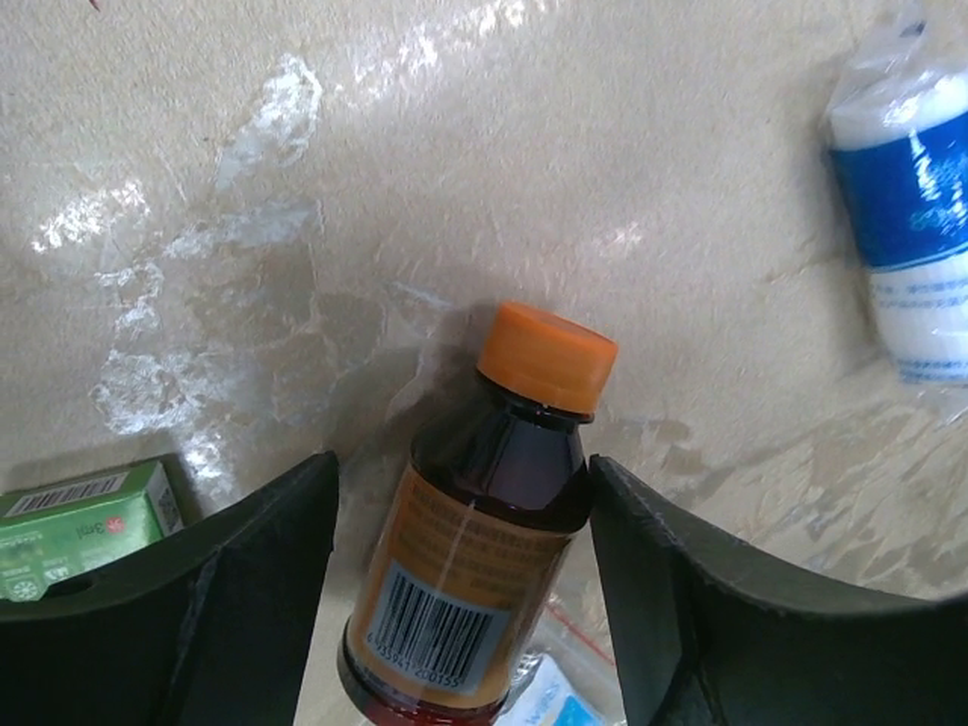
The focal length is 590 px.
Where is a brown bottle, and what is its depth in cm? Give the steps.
Position in the image: (492, 502)
Opposite edges: (397, 495), (563, 555)
Apparent span = √((563 - 397)² + (555 - 495)²) = 177 px
Physical span ≈ 4.0 cm
Distance from the camera = focal length × physical span / apparent span = 590 × 4.0 / 177 = 13.3 cm
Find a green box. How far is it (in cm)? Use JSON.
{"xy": [62, 530], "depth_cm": 12.4}
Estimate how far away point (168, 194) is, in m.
0.12
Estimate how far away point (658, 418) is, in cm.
17.5
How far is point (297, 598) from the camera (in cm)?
11.8
